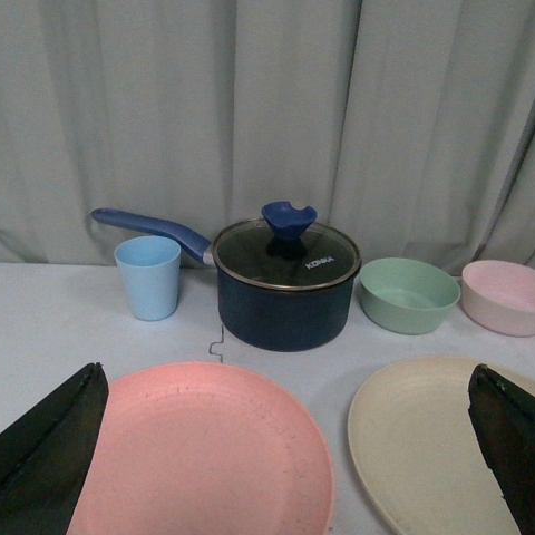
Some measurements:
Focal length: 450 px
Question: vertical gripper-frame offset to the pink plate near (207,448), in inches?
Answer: 10.1 in down

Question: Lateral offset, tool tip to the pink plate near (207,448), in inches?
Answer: 1.4 in to the left

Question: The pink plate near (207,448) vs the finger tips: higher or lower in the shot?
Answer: lower

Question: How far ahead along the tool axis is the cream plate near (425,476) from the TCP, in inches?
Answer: approximately 6.1 in

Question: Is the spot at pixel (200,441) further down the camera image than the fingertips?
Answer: yes

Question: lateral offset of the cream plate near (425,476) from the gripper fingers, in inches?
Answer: 5.7 in to the right

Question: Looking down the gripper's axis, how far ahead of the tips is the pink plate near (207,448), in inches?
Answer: approximately 7.2 in

